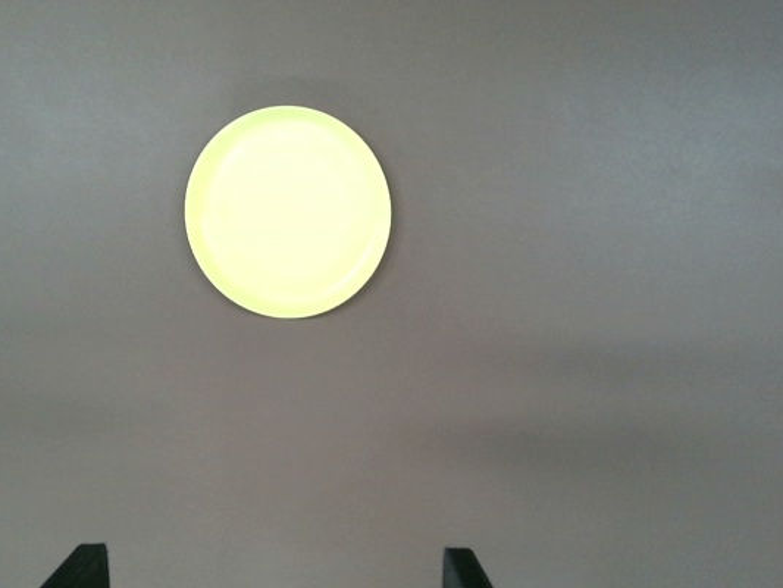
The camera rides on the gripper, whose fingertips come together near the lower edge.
Counting only the direction the gripper points, the yellow plate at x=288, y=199 is ahead of the jaw tips by 37.6 cm.
For the jaws to point directly at the yellow plate, the camera frame direction is up.
